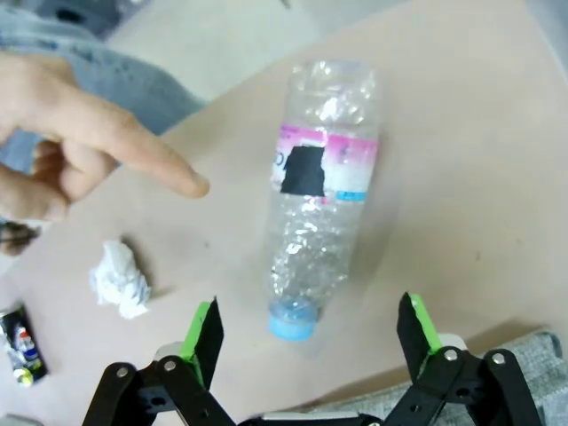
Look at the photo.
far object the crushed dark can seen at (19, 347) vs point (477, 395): The crushed dark can seen at (19, 347).
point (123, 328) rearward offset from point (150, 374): 18.2 cm.
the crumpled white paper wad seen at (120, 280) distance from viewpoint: 22.9 cm.
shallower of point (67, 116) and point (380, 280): Point (67, 116).
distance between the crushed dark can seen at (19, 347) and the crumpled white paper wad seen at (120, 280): 27.5 cm.
